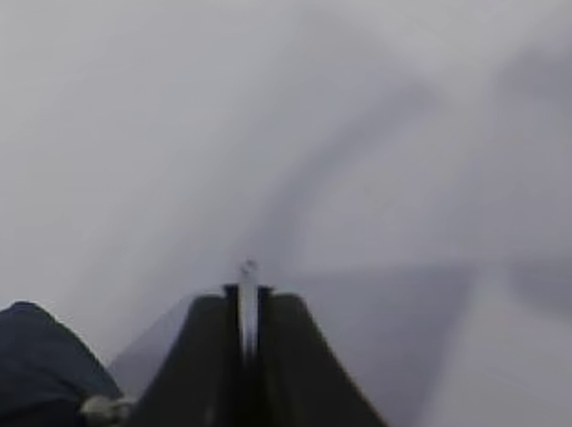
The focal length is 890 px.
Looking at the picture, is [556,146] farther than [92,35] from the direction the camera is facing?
No

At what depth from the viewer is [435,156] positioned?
24.3 centimetres

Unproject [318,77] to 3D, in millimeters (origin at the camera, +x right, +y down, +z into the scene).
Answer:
(10, -41, 270)

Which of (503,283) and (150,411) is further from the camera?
(503,283)

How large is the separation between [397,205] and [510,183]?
0.098 ft

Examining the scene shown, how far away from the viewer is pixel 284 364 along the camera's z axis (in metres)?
0.10

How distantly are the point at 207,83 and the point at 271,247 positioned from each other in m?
0.07

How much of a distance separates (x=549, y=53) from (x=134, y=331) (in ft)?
0.46

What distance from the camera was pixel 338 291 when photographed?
0.782 ft

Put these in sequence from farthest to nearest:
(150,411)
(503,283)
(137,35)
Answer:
(137,35), (503,283), (150,411)

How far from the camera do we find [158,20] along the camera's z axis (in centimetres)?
30.7

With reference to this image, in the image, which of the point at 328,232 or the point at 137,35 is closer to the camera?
the point at 328,232

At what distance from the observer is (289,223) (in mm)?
252

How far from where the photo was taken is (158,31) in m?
0.30

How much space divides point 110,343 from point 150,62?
0.10 m

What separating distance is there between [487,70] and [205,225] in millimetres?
92

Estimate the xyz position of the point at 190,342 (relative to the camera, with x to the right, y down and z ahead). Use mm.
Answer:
(-11, 14, 101)

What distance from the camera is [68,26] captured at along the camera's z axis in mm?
324

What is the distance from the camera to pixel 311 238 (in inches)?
9.74

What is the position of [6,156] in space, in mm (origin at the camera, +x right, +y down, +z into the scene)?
(-97, -20, 309)

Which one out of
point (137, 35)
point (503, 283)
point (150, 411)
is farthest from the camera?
point (137, 35)

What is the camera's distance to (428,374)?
221mm

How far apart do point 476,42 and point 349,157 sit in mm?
48
